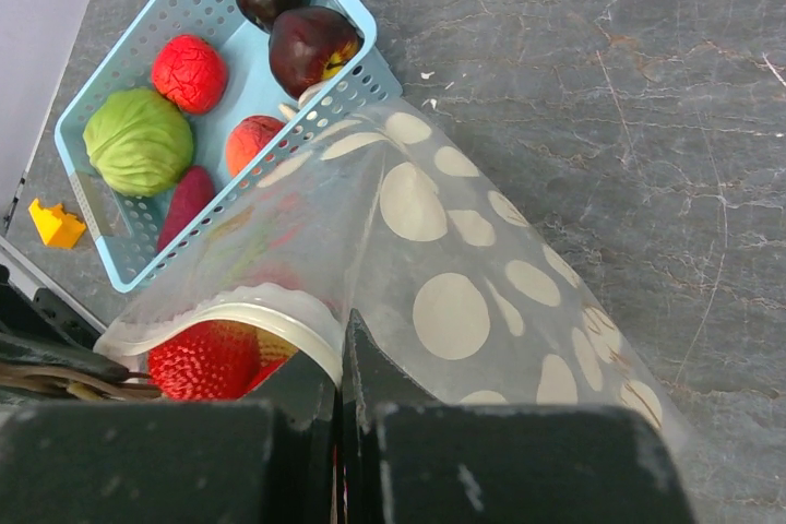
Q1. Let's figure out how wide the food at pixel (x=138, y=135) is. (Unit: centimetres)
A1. approximately 9.0 centimetres

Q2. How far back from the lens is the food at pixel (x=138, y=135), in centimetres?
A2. approximately 41.9 centimetres

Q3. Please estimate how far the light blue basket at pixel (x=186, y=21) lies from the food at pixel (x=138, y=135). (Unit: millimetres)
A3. approximately 120 millimetres

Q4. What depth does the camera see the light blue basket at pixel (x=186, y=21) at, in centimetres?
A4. approximately 43.8 centimetres

